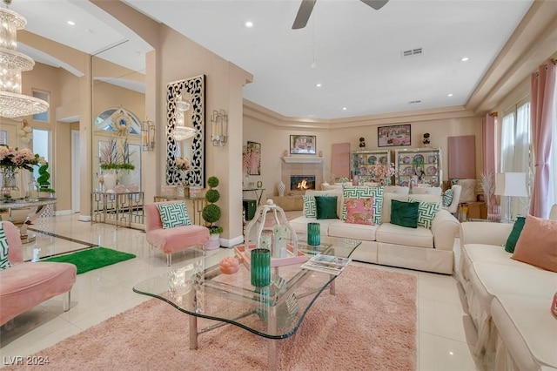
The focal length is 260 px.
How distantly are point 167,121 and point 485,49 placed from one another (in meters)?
5.28

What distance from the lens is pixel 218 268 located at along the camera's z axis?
2027mm

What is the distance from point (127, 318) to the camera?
2.07 m

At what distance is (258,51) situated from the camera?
3.88 m

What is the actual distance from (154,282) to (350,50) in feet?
12.8

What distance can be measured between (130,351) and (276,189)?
6.82m

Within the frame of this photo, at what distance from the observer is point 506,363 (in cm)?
131

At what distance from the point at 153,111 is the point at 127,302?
3732mm

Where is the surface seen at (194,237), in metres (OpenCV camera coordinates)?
(-1.14, 0.70, 3.47)

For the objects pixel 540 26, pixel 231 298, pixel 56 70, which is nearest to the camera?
pixel 231 298

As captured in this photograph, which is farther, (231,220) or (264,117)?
(264,117)

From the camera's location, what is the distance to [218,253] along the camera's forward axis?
2994mm

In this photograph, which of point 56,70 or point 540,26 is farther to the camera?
point 56,70

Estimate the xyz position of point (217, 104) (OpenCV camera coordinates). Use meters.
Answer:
(-1.03, -1.35, 4.27)

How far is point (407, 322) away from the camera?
2.01 m

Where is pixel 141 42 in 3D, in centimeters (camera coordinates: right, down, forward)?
(-251, -262, 466)

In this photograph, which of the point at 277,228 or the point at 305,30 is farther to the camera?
the point at 305,30

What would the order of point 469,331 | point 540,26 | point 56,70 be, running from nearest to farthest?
point 469,331 < point 540,26 < point 56,70

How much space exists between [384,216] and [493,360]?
2.28 m

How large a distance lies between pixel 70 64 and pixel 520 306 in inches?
323

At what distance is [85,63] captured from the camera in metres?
5.92

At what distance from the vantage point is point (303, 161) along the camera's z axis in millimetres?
8648

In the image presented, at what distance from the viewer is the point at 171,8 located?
2.93 meters
